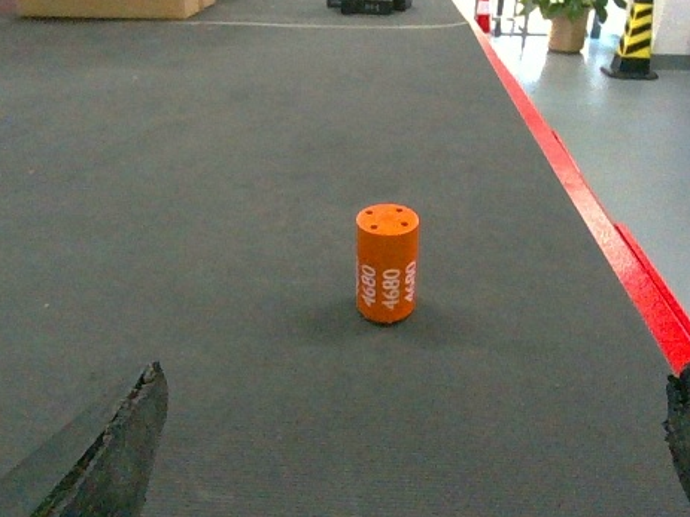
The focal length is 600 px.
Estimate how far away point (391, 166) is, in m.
0.717
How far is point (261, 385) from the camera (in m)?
0.386
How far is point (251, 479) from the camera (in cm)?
32.5
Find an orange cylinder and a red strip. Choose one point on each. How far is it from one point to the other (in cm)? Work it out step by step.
Orange cylinder: pixel (389, 264), depth: about 41.5 cm
Red strip: pixel (614, 258), depth: about 52.7 cm
Offset across the image: about 20.7 cm
Depth offset = 52.7 - 41.5 = 11.2 cm
Distance = sqrt(offset across the image^2 + depth offset^2) = sqrt(20.7^2 + 11.2^2) = 23.5 cm
